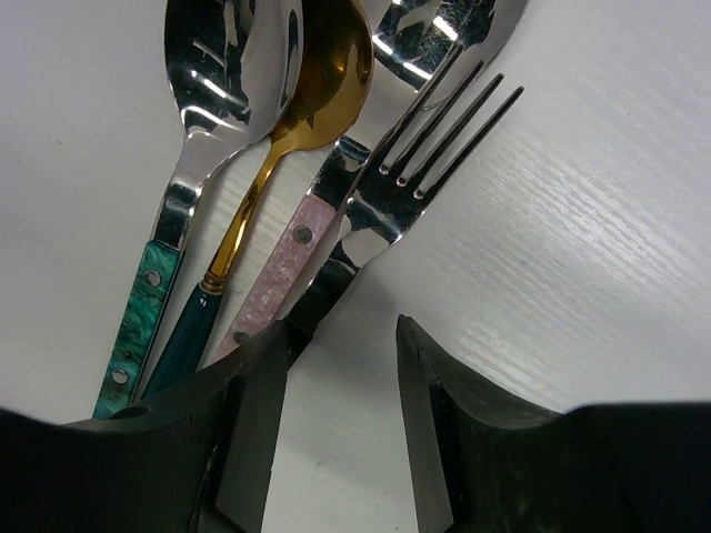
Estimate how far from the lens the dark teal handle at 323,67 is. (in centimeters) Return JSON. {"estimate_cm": 12.9}
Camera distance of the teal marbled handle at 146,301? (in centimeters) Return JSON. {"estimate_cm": 15.7}
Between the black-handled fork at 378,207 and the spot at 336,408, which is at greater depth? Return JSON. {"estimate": "spot at 336,408"}
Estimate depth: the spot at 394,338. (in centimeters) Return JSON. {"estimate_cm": 15.9}
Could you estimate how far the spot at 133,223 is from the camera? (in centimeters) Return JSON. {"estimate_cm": 15.3}
